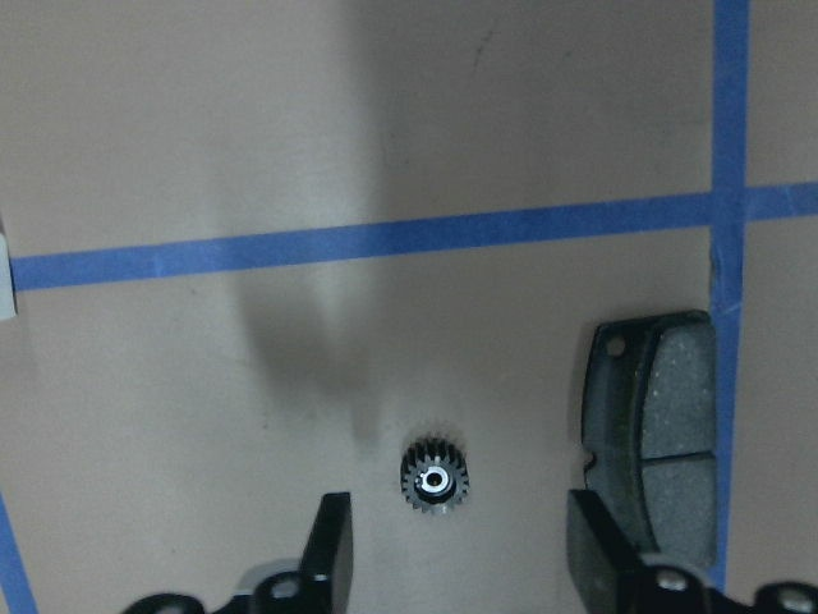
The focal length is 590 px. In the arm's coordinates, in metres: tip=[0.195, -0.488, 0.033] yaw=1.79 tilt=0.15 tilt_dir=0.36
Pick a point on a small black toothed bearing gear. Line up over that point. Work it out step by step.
Small black toothed bearing gear: pixel (432, 467)
Spot straight below the gripper: (448, 458)
Gap right in the picture ≈ -0.005 m
Gap up in the picture ≈ -0.004 m
Picture right, in the arm's axes = (cos(yaw), sin(yaw)) = (cos(1.79), sin(1.79)) = (-0.217, 0.976)
Picture up, in the arm's axes = (-sin(yaw), cos(yaw)) = (-0.976, -0.217)
Move = gap right × picture right + gap up × picture up = -0.005 × (-0.217, 0.976) + (-0.004) × (-0.976, -0.217) = (0.005, -0.004) m
New position = tip + move = (0.195, -0.488) + (0.005, -0.004) = (0.200, -0.492) m
Length of the move = √(0.005² + (-0.004)²) = 0.006 m
Already lined up (within 0.02 m)? 0.006 < 0.02, so yes
